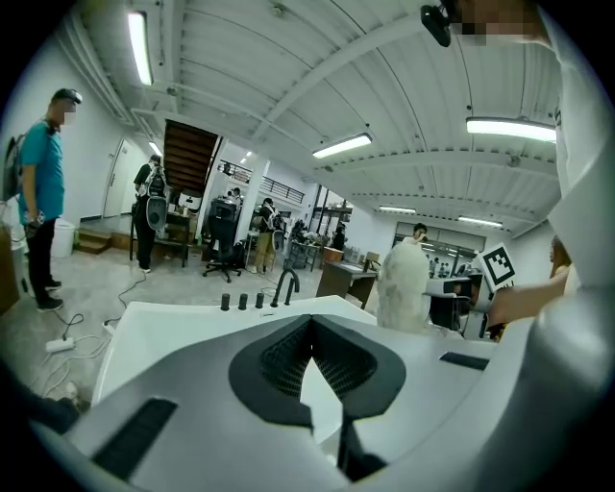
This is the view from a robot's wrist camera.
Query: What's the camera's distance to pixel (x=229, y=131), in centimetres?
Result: 219.7 cm
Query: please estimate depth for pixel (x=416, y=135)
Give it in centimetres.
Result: 152.6 cm
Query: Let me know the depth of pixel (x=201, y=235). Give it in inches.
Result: 100.5 in
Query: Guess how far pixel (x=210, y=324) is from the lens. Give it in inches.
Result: 21.9 in
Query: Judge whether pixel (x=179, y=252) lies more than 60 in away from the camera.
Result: Yes
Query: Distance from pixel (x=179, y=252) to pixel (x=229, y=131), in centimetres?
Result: 253.0 cm
